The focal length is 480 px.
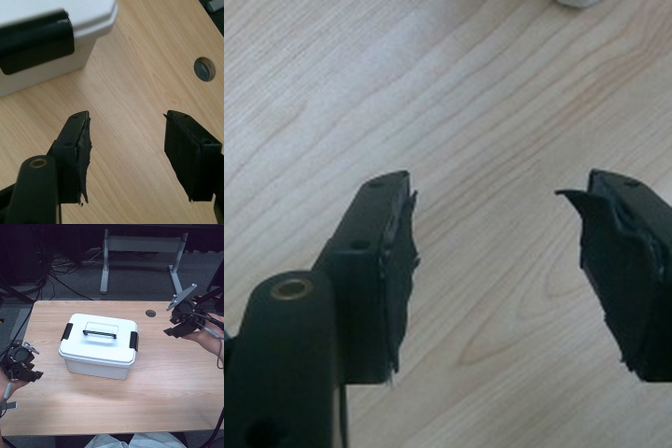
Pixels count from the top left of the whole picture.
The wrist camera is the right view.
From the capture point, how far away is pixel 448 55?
0.672 feet

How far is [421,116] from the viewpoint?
0.205 meters

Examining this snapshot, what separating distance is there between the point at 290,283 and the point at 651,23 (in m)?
0.191

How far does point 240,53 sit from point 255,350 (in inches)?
7.38

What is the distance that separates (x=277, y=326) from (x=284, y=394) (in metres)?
0.013

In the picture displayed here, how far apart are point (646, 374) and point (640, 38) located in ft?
0.532

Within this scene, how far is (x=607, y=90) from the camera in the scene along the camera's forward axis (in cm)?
19.9

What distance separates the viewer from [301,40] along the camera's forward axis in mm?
210

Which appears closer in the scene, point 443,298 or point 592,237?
point 592,237

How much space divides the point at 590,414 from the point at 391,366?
0.455 ft

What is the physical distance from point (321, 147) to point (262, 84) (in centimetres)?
3.9

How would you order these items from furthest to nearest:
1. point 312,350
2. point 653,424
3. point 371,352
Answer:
1. point 653,424
2. point 371,352
3. point 312,350

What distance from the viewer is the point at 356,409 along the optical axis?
0.203 metres

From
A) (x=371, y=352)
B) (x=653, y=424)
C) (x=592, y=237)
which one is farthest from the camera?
(x=653, y=424)

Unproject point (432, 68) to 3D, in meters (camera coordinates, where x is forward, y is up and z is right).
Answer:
(0.205, 0.067, -0.006)

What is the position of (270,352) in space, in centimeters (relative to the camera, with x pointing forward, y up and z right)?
(6.3, -1.7, -2.3)

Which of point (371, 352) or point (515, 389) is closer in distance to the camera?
point (371, 352)

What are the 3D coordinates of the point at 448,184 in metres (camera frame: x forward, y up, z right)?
(0.203, 0.017, 0.000)

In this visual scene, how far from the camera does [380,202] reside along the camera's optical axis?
0.100 m

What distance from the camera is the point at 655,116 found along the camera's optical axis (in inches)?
7.76

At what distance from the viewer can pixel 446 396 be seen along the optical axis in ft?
0.657

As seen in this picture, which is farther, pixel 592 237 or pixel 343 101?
pixel 343 101

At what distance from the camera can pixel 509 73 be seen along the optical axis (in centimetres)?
20.2
